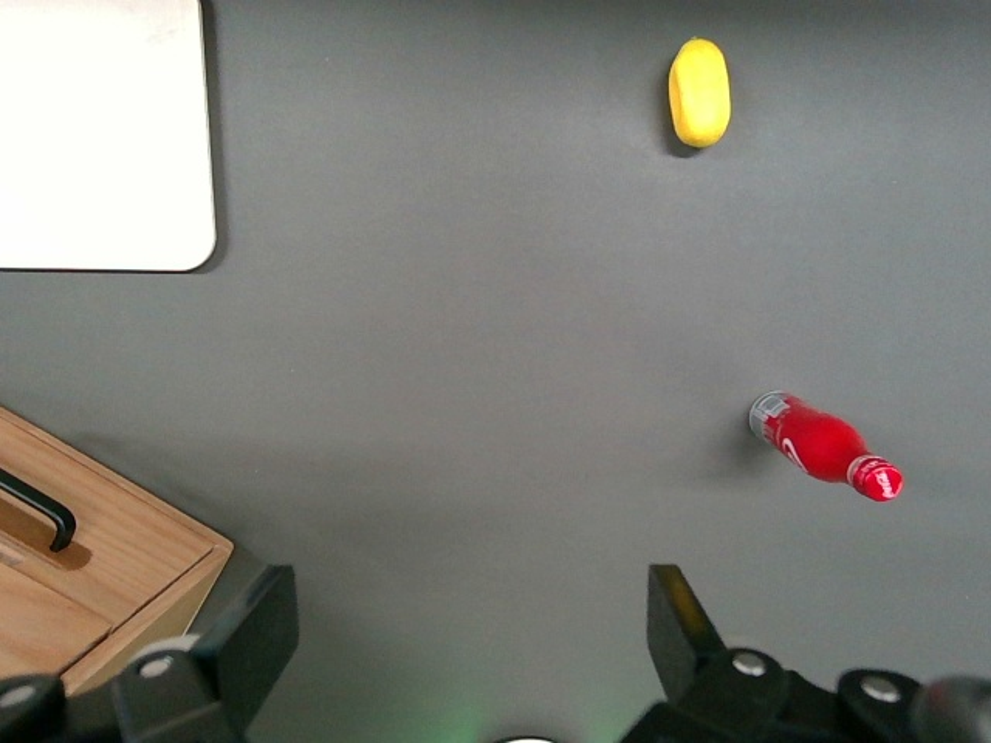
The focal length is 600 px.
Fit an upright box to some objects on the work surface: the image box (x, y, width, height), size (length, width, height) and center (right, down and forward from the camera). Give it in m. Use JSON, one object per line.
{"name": "red soda bottle", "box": [749, 392, 154, 110], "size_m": [0.041, 0.039, 0.185], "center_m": [0.256, 0.053, 0.487]}

